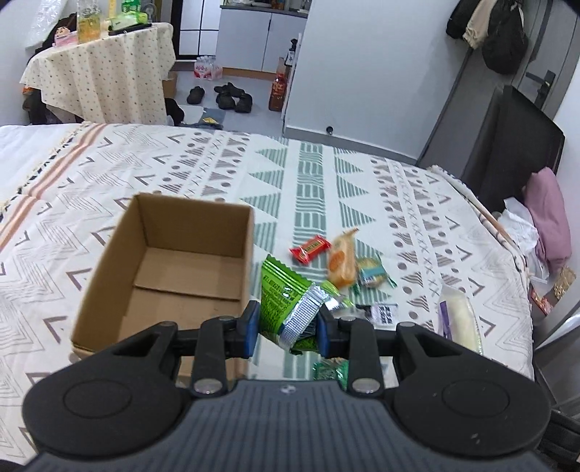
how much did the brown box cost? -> can't tell from the photo
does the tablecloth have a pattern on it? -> yes, it does
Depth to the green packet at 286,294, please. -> approximately 0.129 meters
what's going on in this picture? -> a black gripper holds a green and white packet over a patterned table with an open brown box and several small items on it.
